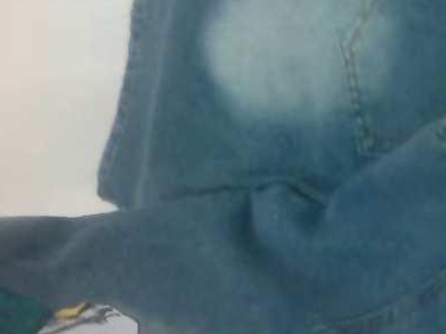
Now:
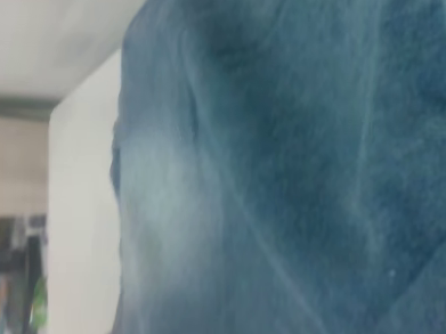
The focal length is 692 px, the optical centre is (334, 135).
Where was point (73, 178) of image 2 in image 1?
[3, 47]
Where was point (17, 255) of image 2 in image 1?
out of view
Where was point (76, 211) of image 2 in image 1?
[6, 77]
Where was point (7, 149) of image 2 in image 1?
out of view
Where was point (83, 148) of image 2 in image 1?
[27, 18]
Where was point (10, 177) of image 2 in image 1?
out of view
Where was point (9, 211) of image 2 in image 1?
out of view
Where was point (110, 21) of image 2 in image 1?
out of view
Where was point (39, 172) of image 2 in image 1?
out of view
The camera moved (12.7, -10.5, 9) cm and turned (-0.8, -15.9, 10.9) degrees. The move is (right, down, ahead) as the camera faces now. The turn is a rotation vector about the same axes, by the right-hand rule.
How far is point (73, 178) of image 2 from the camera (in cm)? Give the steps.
Same point in image 1: (3, 47)
Lens distortion: small
With the camera's turn undone = (3, 47) rotated by (0.8, 15.9, -10.9) degrees = (205, 87)
Shift in x = 205 - 73 = 132 px
Pixels from centre = 205 - 334 = -129 px
Depth = (focal length * move right - pixels from centre * move ahead) / shift = (692 * 12.7 - (-129) * 9) / 132 = (8788.4 - (-1161)) / 132 = 9949.4 / 132 = 75.4 cm
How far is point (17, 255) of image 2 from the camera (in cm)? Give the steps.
Same point in image 1: out of view, so can't triangulate
Depth by eye ~ 204.8 cm
